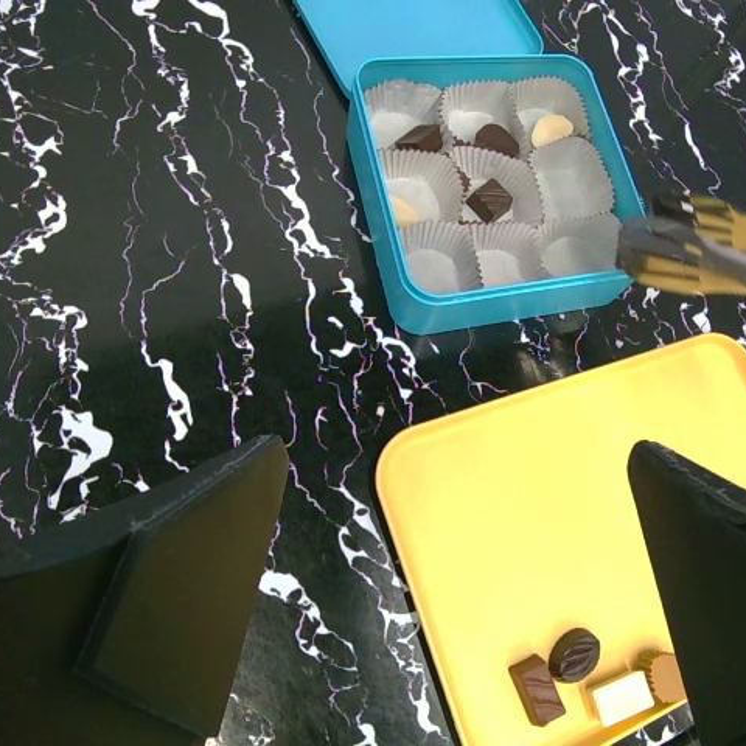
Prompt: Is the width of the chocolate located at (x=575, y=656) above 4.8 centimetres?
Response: no

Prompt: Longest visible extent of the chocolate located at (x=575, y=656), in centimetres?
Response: around 3.5 centimetres

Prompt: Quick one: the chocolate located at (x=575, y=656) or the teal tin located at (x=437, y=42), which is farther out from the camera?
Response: the teal tin

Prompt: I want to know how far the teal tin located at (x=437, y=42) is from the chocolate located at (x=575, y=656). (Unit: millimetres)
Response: around 478 millimetres

